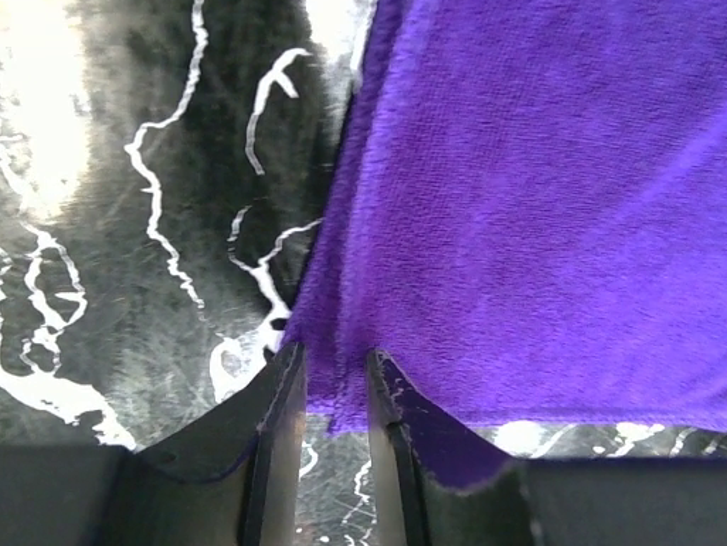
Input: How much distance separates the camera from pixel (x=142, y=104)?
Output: That's 10.8 cm.
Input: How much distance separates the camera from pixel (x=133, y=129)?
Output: That's 11.0 cm.
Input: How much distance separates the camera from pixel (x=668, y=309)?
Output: That's 17.9 cm.
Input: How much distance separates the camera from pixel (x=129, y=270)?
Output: That's 12.8 cm.
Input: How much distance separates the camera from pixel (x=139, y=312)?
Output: That's 13.6 cm.
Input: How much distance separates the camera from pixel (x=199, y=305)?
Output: That's 13.9 cm.
